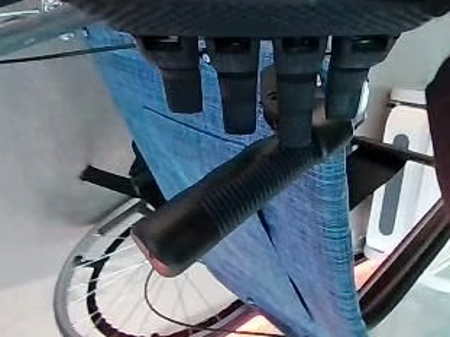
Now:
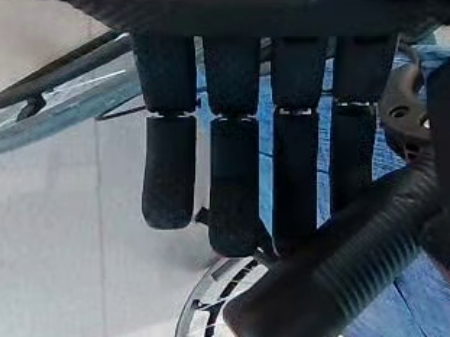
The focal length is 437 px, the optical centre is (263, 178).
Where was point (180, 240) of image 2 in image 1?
[61, 196]
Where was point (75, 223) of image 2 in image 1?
out of view
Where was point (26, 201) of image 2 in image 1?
out of view
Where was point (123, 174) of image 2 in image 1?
out of view
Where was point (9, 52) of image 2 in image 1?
out of view
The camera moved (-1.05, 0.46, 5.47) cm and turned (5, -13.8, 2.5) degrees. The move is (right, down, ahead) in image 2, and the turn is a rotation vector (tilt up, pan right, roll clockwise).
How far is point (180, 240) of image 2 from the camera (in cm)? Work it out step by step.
Same point in image 1: (61, 196)
Lens distortion: small
With the camera's turn undone = (61, 196) rotated by (-5, 13.8, -2.5) degrees = (179, 238)
Disparity in y = 238 - 240 = -2 px, too small to triangulate
Depth ~ 92.4 cm
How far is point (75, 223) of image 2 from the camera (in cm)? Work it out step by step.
Same point in image 1: out of view, so can't triangulate
Depth ~ 80.4 cm
